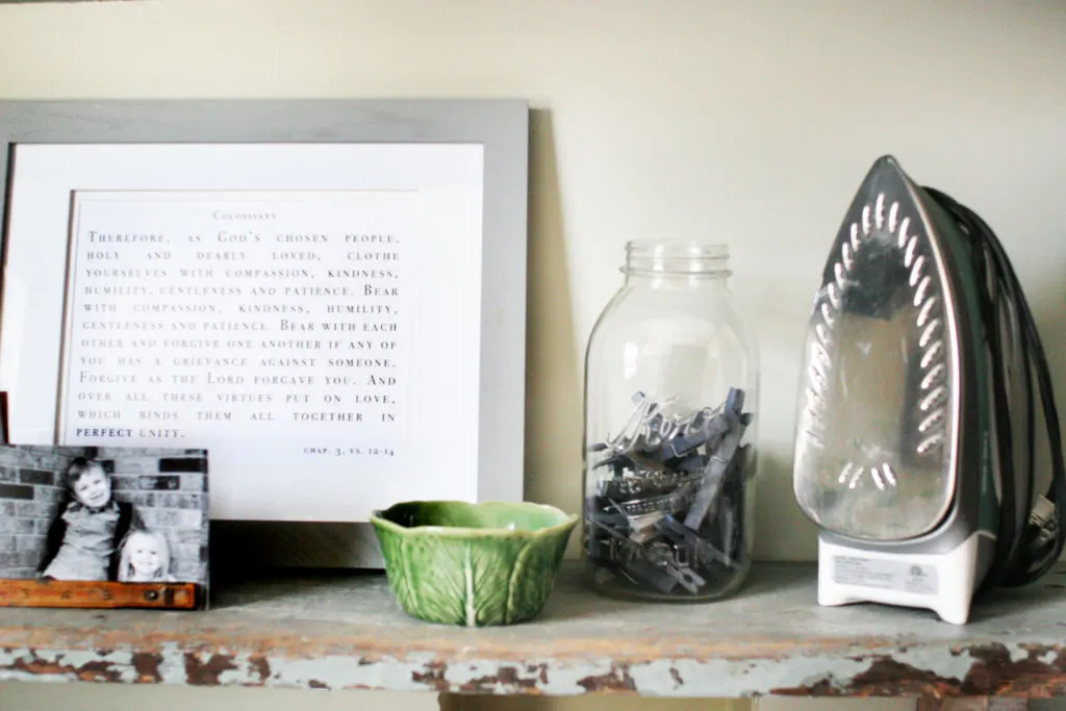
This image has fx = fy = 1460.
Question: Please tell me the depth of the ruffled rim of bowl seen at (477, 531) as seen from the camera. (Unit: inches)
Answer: 37 inches

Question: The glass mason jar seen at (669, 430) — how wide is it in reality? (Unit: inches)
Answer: 5 inches

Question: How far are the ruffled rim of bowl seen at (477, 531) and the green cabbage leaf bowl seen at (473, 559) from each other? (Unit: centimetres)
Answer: 2 centimetres

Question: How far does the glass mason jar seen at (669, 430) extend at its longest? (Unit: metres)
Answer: 0.26 metres

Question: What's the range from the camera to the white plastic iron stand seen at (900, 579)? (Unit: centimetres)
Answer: 98 centimetres

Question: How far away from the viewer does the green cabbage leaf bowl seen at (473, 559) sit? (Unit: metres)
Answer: 0.94 metres

